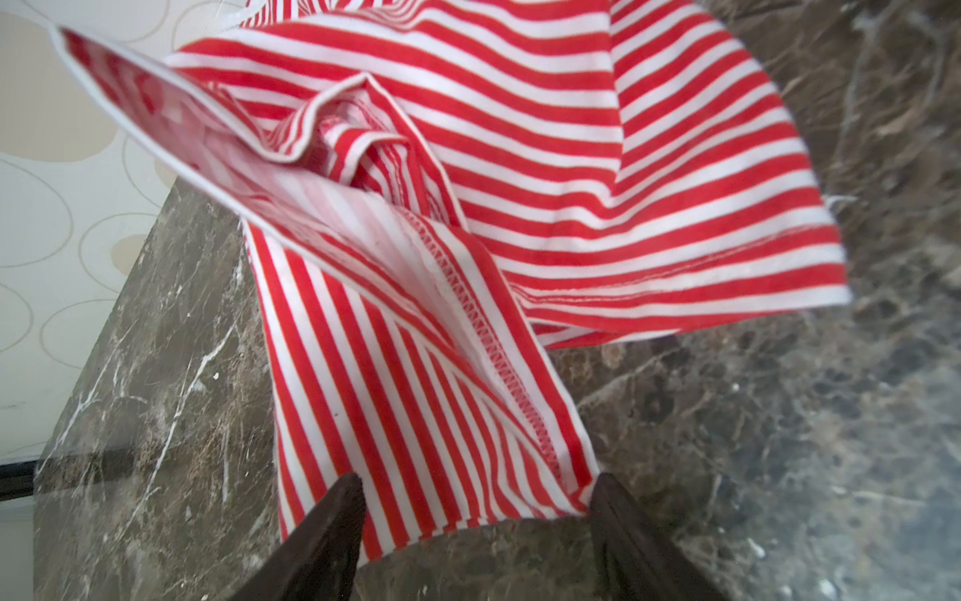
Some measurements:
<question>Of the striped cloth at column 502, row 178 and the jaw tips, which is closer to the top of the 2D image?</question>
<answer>the striped cloth at column 502, row 178</answer>
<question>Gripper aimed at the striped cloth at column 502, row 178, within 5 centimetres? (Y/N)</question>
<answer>N</answer>
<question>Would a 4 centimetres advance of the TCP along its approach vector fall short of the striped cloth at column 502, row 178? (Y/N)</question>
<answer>Y</answer>
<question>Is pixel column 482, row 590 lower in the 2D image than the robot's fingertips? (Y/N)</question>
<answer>Y</answer>
